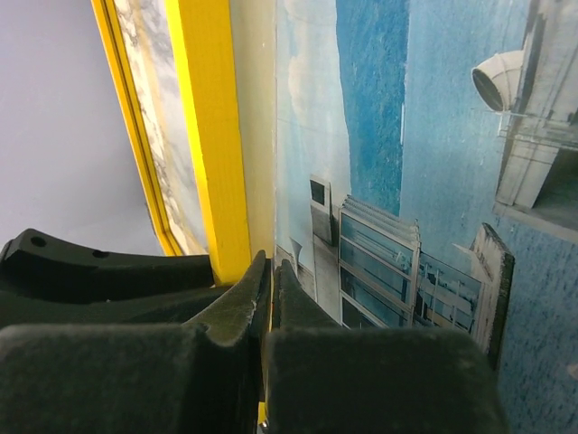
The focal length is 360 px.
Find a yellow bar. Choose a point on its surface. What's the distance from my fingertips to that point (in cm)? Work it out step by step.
Where the fingertips would meet: pixel (277, 266), depth ≈ 14.9 cm
Yellow bar: pixel (200, 23), depth ≈ 13.9 cm
Ahead = object depth - fingertip depth = 13.9 - 14.9 = -1.0 cm
Right of the fingertips ≈ -3.1 cm
Down from the fingertips ≈ -9.7 cm
Distance = √(ahead² + right² + down²) = √((-1.0)² + (-3.1)² + (-9.7)²) = 10.2 cm
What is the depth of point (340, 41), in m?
0.105
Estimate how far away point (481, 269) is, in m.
0.089
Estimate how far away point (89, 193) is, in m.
0.641
